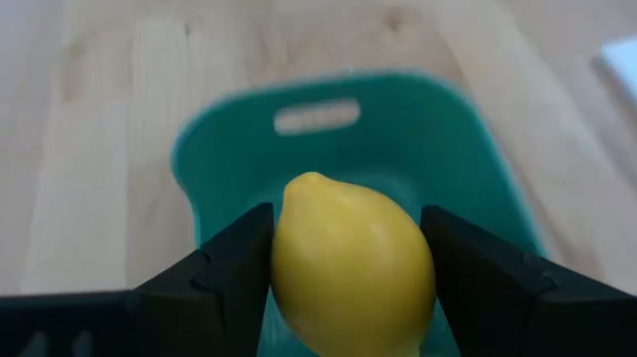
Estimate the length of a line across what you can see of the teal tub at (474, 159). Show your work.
Real size: about 10.7 cm
Edges: (171, 155), (503, 164)
Apparent size = sqrt((503 - 171)^2 + (164 - 155)^2) = 332 px
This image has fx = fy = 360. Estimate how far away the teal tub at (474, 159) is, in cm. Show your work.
Depth = focal length * real size / apparent size = 360 * 10.7 / 332 = 11.6 cm
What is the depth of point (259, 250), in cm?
8.3
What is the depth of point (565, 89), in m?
0.194
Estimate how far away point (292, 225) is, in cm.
9.3
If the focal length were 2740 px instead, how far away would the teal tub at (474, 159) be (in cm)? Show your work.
Depth = focal length * real size / apparent size = 2740 * 10.7 / 332 = 88.3 cm
